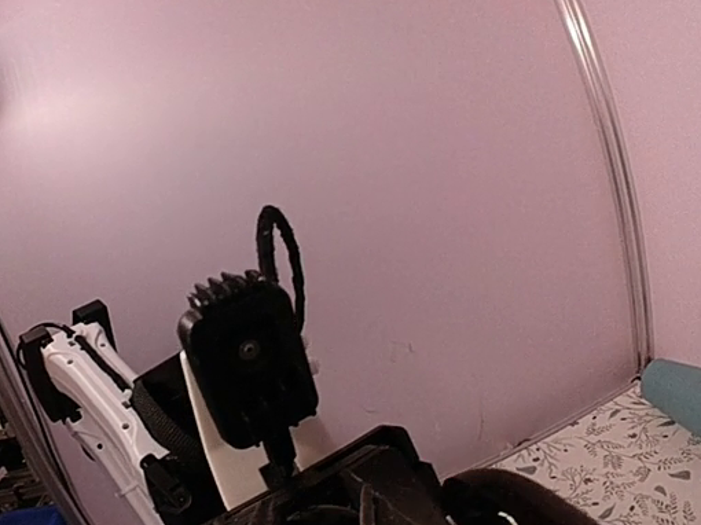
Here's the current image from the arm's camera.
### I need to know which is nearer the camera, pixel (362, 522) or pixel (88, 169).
pixel (362, 522)

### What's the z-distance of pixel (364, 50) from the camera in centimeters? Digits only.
60.9

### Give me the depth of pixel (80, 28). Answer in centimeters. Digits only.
52.2

